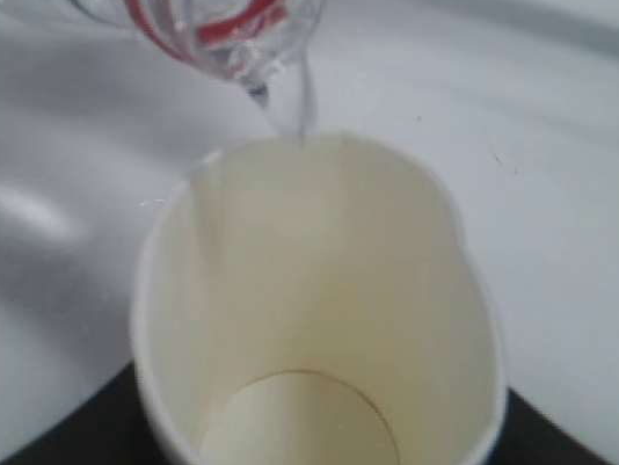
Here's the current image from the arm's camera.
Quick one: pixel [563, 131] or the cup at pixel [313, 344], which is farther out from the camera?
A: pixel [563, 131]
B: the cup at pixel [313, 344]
A
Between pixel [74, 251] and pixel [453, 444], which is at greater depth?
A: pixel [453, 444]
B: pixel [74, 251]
B
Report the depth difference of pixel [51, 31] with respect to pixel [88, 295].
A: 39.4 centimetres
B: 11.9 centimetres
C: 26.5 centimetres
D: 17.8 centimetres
B
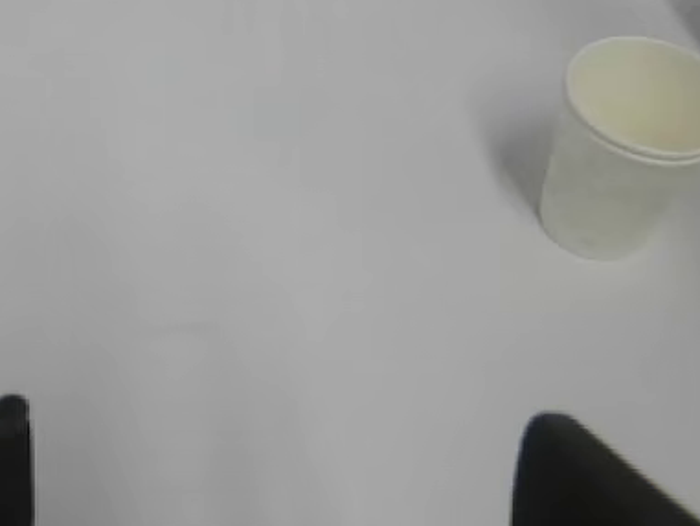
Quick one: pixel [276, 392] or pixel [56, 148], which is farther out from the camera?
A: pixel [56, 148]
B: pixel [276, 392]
A
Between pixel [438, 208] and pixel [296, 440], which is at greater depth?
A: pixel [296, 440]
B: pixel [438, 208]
B
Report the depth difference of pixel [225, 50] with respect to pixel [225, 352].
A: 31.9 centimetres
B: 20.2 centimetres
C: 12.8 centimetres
C
